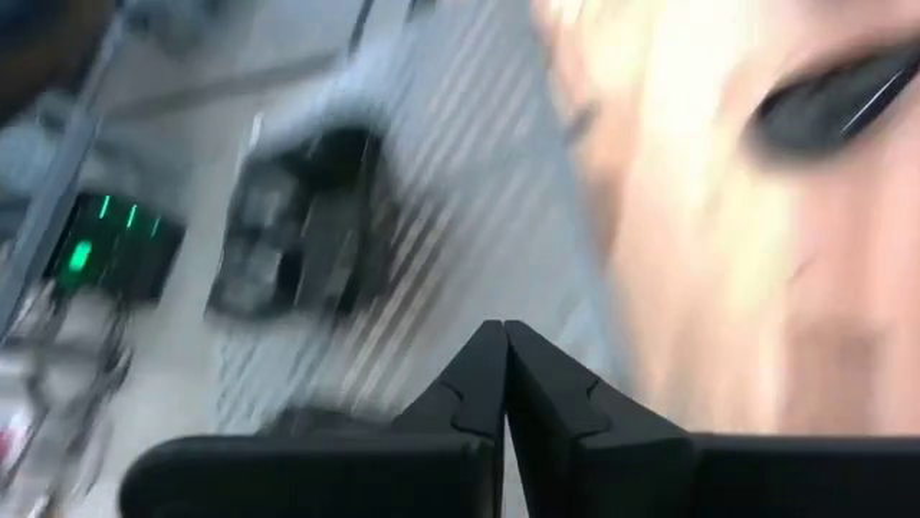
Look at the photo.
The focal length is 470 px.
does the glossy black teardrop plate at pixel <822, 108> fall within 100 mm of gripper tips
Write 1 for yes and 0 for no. 0
